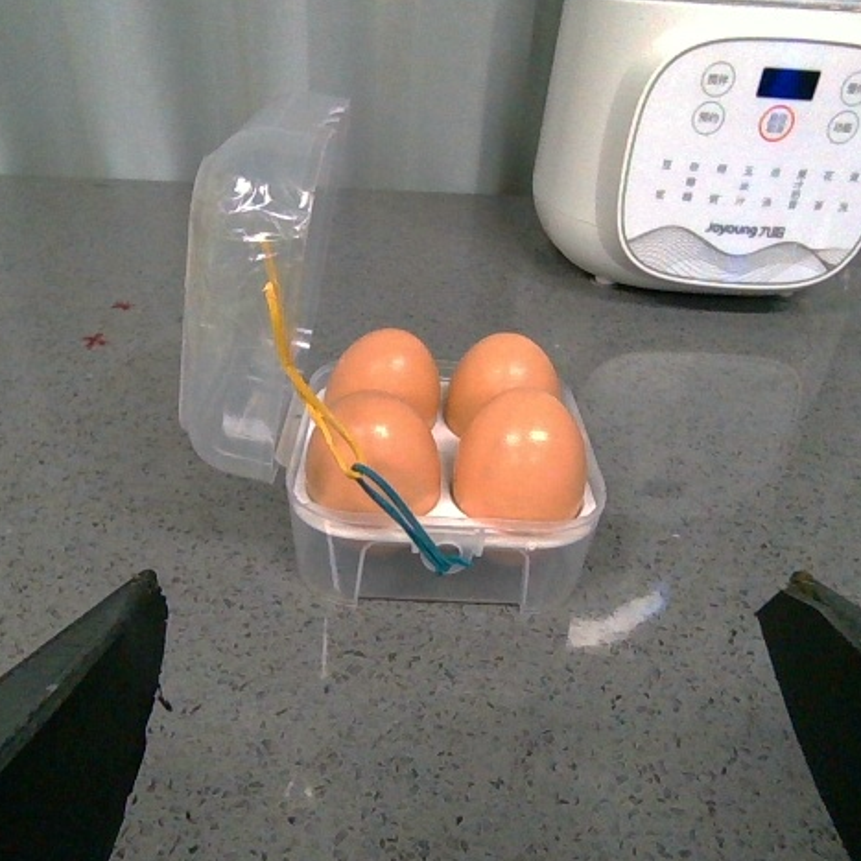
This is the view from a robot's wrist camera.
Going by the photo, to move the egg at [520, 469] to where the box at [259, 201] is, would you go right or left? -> left
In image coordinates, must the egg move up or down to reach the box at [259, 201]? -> up
